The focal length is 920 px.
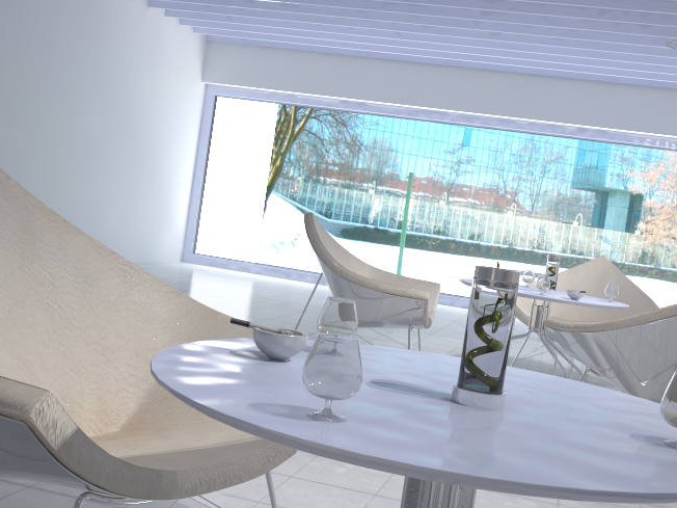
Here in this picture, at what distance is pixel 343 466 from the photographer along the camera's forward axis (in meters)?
2.83

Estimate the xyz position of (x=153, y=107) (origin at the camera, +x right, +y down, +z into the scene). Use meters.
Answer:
(-1.83, -1.45, 9.14)

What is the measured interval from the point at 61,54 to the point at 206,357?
6.76 meters

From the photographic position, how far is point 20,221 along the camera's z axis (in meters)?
1.94

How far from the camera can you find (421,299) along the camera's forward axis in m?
4.32

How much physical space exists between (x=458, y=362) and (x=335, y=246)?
3.39 meters

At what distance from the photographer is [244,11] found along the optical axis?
848cm

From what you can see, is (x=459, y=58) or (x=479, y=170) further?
(x=479, y=170)

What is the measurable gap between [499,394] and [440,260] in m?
10.1

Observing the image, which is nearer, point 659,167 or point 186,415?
point 186,415

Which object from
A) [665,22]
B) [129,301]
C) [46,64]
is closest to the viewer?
[129,301]

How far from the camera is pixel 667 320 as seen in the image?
335 centimetres

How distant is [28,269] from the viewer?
192 centimetres

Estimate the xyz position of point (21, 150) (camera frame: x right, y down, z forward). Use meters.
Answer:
(-2.45, -0.80, 7.16)

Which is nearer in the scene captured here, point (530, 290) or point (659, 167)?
point (530, 290)

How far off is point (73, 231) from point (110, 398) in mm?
380

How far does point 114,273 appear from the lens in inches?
81.2

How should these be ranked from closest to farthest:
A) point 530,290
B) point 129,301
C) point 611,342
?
point 129,301, point 611,342, point 530,290

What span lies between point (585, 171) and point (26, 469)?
10069 mm

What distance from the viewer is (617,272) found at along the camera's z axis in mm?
5604

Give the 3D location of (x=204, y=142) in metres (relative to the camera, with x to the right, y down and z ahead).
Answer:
(-1.49, -1.24, 10.27)

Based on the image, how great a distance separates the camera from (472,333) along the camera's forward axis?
122 centimetres

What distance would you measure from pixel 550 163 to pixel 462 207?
1169 mm
